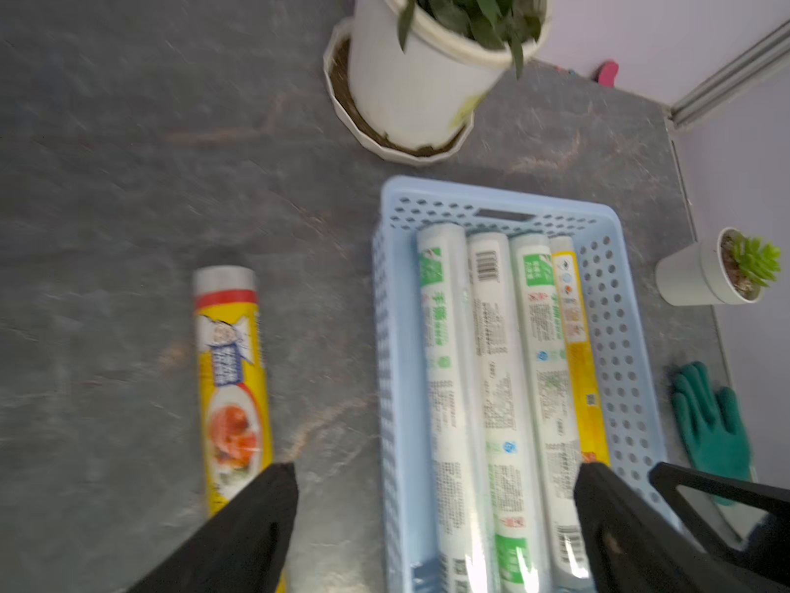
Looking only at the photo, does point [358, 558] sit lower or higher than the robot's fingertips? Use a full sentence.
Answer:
Point [358, 558] is lower in the photo.
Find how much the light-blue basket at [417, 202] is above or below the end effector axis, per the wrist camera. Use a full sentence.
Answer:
In the eye-in-hand camera, the up/down gap between the gripper's aim and the light-blue basket is 2.5 cm up.
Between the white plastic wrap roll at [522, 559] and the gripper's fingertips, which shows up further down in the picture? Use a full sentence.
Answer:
In the picture, the white plastic wrap roll at [522, 559] appears further down.
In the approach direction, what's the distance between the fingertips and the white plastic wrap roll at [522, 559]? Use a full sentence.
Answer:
The white plastic wrap roll at [522, 559] lies ahead of the gripper tips, along the gripper axis, by 8.4 cm.
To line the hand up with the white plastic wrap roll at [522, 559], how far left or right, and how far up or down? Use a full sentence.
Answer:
You point straight at the white plastic wrap roll at [522, 559] after moving 7.6 cm to the right and 20.9 cm down.
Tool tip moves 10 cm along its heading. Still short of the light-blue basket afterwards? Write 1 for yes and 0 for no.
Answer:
1
